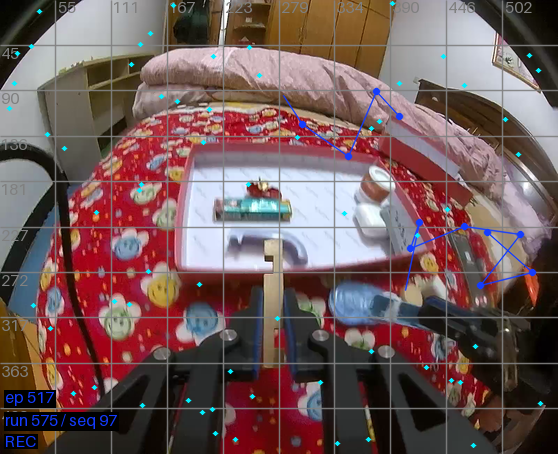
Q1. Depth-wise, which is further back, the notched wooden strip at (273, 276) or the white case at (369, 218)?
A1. The white case.

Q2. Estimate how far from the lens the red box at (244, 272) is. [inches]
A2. 6.0 in.

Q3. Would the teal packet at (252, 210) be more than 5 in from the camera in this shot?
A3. Yes.

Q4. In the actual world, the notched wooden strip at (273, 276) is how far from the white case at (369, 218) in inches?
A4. 6.2 in.

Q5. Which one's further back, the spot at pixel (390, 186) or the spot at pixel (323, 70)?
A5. The spot at pixel (323, 70).

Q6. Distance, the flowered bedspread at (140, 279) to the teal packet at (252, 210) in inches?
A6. 5.0 in.

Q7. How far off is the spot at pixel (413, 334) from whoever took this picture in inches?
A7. 6.7 in.

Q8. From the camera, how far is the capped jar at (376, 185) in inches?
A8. 9.0 in.

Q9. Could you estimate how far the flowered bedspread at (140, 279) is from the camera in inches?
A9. 6.3 in.

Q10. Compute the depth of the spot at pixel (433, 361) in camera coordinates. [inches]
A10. 6.0 in.

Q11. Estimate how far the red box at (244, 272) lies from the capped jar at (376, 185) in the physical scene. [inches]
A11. 7.4 in.

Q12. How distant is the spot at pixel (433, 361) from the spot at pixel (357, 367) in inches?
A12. 7.6 in.

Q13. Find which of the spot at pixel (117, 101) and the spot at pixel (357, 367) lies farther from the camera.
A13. The spot at pixel (117, 101).

